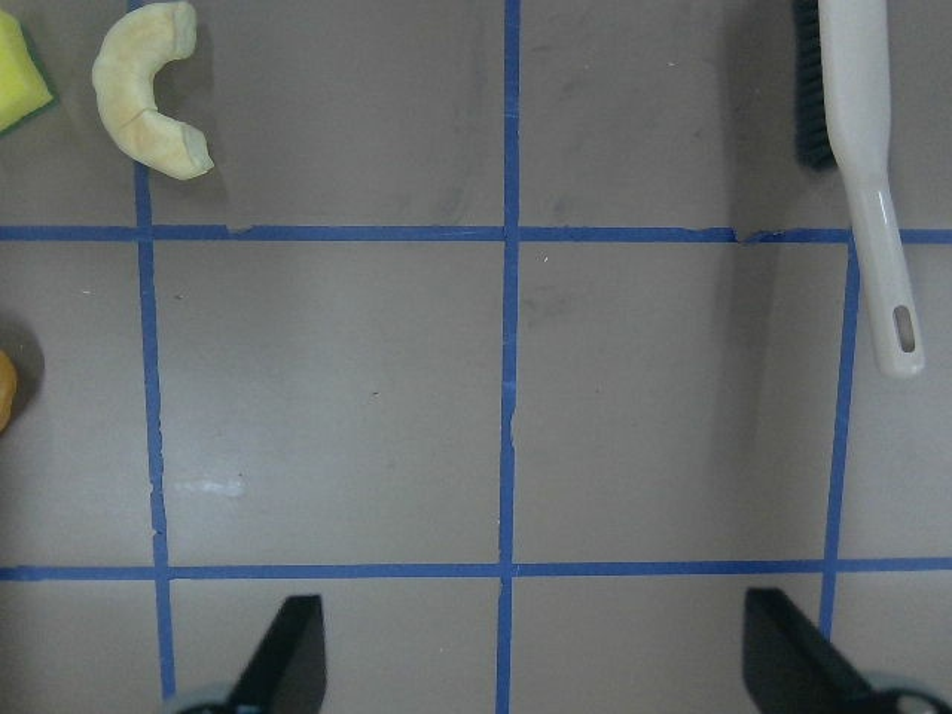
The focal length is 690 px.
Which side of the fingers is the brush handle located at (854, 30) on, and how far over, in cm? Right by 21.1 centimeters.
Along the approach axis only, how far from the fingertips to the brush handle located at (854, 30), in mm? About 268 millimeters.
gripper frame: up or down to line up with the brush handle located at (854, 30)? Up.
